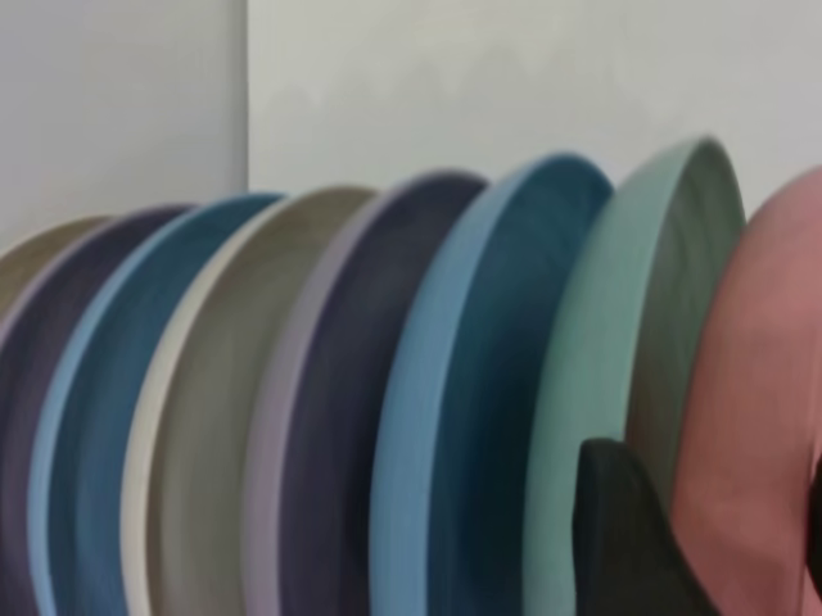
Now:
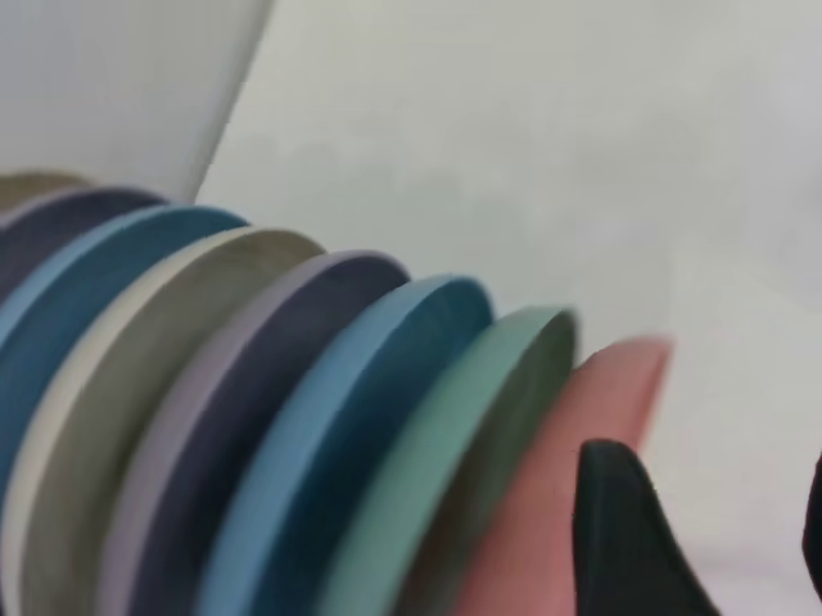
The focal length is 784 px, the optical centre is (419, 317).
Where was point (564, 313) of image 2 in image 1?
[706, 144]
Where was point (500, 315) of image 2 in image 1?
[616, 181]
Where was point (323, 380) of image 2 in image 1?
[418, 348]
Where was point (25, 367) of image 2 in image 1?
[95, 451]
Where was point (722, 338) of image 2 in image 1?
out of view
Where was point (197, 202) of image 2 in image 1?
[250, 195]
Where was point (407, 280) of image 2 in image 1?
[485, 184]
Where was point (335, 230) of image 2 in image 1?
[401, 165]
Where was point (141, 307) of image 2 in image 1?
[186, 338]
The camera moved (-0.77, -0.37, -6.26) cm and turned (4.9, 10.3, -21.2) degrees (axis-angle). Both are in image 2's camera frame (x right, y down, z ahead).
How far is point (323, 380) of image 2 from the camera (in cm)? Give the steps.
Same point in image 1: (418, 348)
Lens distortion: small
Without the rotation = (418, 348) rotated by (-4.9, -10.3, 21.2) degrees = (254, 387)
Shift in x = 254 - 323 = -69 px
Pixels from centre = 254 - 419 = -165 px
Depth = (focal length × move right - pixels from centre × move ahead) / shift = (784 × (-0.77) - (-165) × (-6.26)) / (-69) = (-603.68 - 1032.9) / (-69) = -1636.58 / (-69) = 23.7 cm
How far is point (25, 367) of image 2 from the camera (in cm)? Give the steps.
Same point in image 1: (95, 451)
Lens distortion: small
Without the rotation = (95, 451) rotated by (-4.9, -10.3, 21.2) degrees = (-132, 367)
Shift in x = -132 - 25 = -157 px
Pixels from centre = -132 - 419 = -551 px
Depth = (focal length × move right - pixels from centre × move ahead) / shift = (784 × (-0.77) - (-551) × (-6.26)) / (-157) = (-603.68 - 3449.26) / (-157) = -4052.94 / (-157) = 25.8 cm
